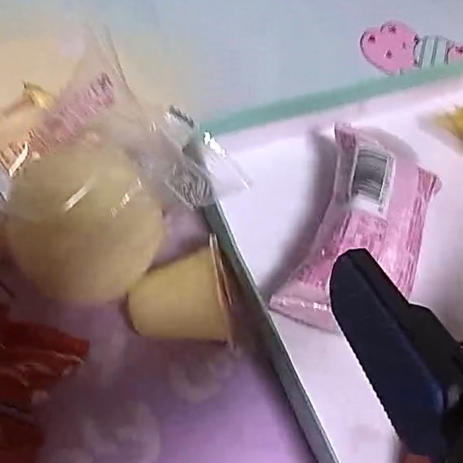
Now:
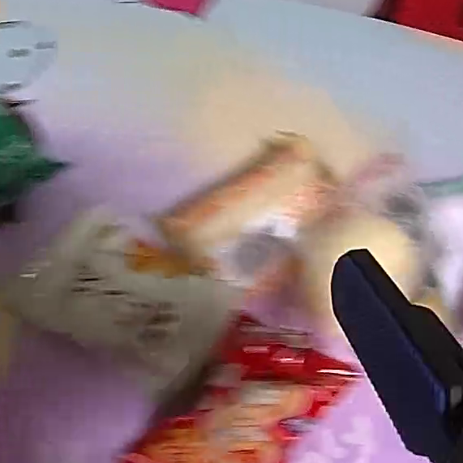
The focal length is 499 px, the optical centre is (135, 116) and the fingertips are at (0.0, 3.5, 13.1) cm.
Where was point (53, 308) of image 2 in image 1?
out of view
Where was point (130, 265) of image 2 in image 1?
out of view
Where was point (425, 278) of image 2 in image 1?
[199, 218]
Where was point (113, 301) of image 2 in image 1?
out of view
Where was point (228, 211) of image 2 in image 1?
out of view
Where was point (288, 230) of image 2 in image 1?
[1, 184]
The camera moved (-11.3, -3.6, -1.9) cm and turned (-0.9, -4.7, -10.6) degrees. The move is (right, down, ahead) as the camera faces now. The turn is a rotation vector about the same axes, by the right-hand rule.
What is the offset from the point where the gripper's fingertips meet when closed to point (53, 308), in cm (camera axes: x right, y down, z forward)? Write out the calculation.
In image 1: out of view, so can't triangulate
Depth by eye ≈ 20.1 cm
Right of the camera ≈ -3.5 cm
Down from the camera ≈ 8.2 cm
Offset = (right, down, depth) - fingertips = (-3.5, 8.2, 20.1) - (0.0, 3.5, 13.1) = (-3.5, 4.7, 7.0) cm
Between the fingers? no
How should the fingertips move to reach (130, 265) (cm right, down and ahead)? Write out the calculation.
In image 1: out of view, so can't triangulate
Depth by eye ≈ 20.6 cm
Right of the camera = (x - centre x) · depth / focal length = (130 - 135) · 20.6 / 499 = -0.2 cm
Down from the camera = (y - centre y) · depth / focal length = (265 - 116) · 20.6 / 499 = 6.2 cm
Offset = (right, down, depth) - fingertips = (-0.2, 6.2, 20.6) - (0.0, 3.5, 13.1) = (-0.2, 2.7, 7.5) cm
Between the fingers? no
